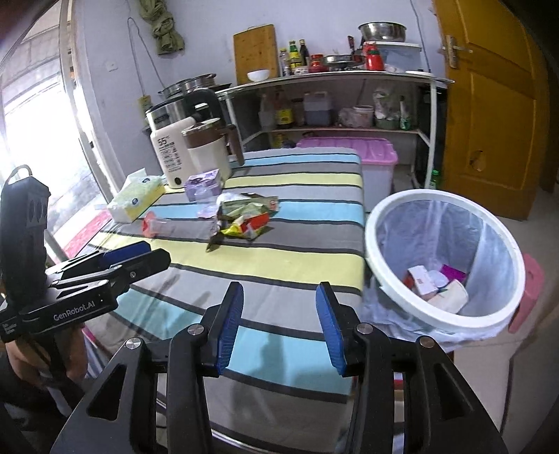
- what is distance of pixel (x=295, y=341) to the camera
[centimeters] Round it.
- 17 centimeters.
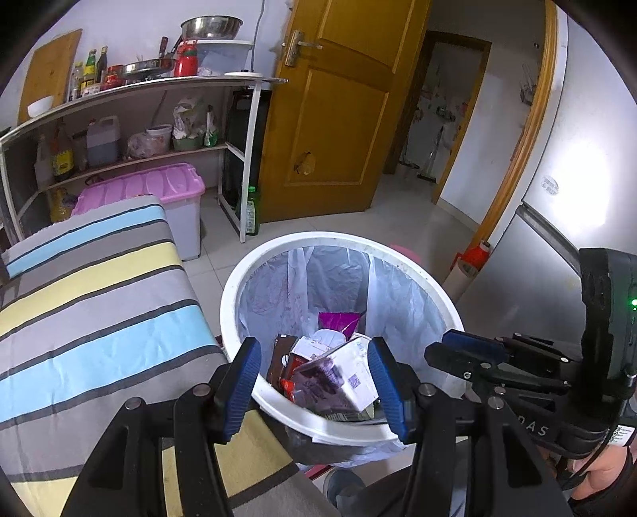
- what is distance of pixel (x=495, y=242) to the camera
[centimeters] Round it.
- 94 centimeters.
